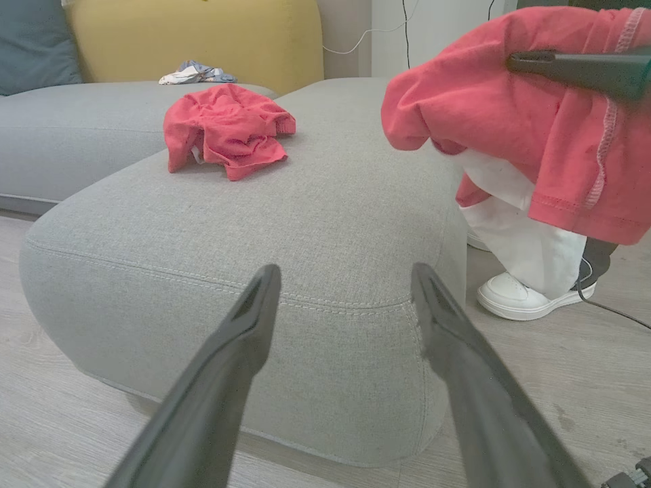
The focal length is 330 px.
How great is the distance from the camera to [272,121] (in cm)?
47.7

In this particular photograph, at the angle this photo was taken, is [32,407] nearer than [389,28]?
Yes

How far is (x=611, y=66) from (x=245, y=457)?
61.5 cm

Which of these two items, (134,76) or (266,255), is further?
(134,76)

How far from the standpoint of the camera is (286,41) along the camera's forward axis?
1175 millimetres

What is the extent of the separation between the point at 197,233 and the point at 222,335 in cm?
29.8

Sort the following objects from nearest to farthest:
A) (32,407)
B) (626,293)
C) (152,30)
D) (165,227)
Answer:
(165,227) < (32,407) < (626,293) < (152,30)

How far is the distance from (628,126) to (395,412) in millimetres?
302

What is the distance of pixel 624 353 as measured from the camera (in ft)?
1.93

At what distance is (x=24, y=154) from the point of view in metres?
0.99

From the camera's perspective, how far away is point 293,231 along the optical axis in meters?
0.35

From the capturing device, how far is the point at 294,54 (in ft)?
3.95

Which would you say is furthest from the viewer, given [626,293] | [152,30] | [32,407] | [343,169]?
[152,30]

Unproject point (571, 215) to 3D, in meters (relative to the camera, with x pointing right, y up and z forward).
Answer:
(0.151, 0.017, 0.191)

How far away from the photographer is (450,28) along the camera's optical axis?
4.150 feet

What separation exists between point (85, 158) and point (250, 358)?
1054 mm

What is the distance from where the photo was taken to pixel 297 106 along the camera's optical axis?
0.75 m

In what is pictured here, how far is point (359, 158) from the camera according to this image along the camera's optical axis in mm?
469

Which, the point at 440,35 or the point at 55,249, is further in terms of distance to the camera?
the point at 440,35

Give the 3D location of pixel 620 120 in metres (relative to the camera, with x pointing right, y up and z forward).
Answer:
(0.168, 0.071, 0.170)

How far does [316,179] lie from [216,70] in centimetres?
100.1

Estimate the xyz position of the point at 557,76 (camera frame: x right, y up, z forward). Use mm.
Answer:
(141, 102, 185)

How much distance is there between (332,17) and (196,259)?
1.33 metres
